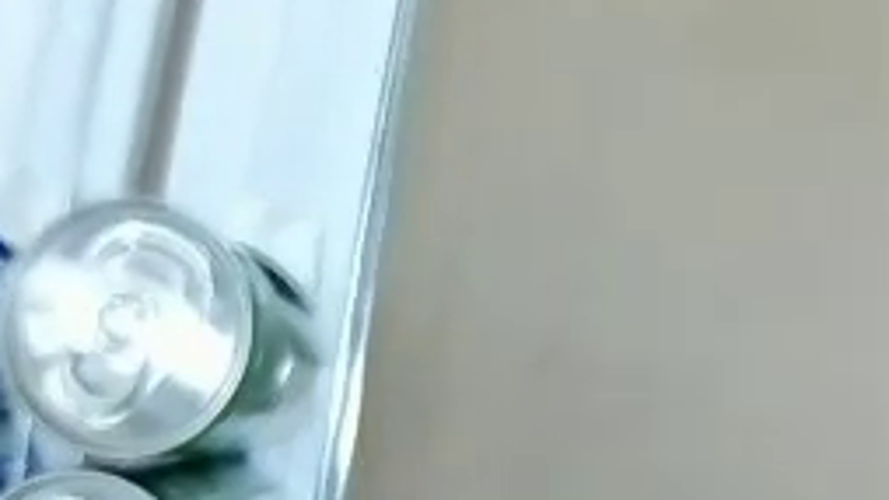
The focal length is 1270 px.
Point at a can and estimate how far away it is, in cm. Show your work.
Location: (159, 340)
Endpoints: (71, 440), (226, 242)
Apparent size = √((226 - 71)² + (440 - 242)²) = 251 px
Real size ≈ 4.8 cm
Distance from the camera = focal length · real size / apparent size = 1270 · 4.8 / 251 = 24.3 cm
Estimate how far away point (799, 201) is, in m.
0.376
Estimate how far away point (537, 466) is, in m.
0.379
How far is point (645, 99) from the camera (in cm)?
37.7
